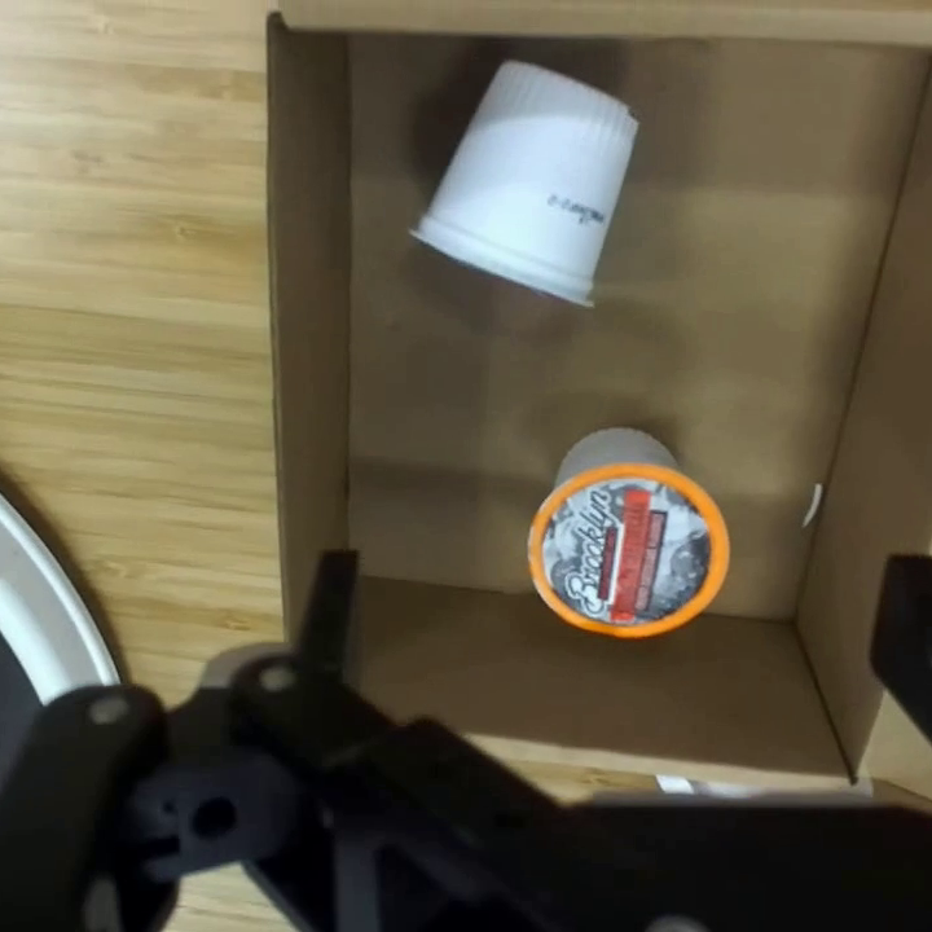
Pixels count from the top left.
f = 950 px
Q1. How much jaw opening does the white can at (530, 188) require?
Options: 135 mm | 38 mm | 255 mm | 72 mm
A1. 38 mm

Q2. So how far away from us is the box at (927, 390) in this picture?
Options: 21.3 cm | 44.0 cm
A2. 21.3 cm

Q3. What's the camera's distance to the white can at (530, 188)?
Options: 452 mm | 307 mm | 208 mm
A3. 208 mm

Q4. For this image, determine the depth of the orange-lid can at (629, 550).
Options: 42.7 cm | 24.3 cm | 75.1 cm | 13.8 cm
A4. 24.3 cm

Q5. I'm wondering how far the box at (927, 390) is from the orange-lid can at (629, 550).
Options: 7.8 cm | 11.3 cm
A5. 7.8 cm

